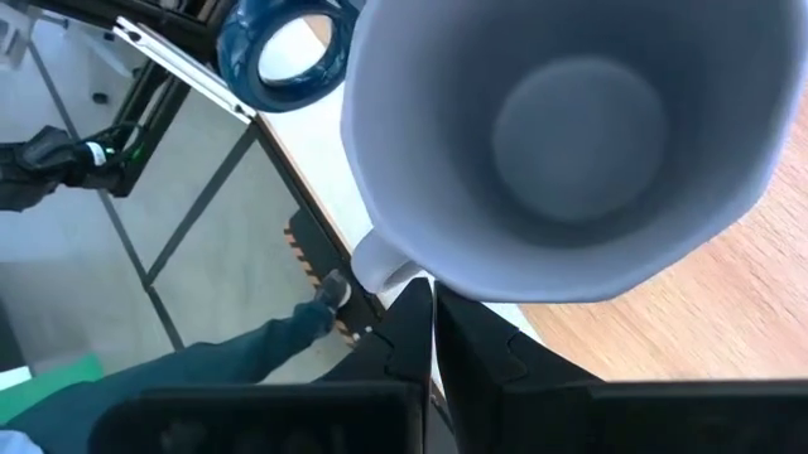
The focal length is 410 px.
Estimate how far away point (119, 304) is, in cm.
219.7
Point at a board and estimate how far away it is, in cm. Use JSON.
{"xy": [746, 290], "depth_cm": 14.1}
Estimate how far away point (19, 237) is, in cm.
283.6
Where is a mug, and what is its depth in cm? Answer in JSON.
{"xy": [570, 139], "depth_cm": 14.7}
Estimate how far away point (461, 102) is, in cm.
13.4
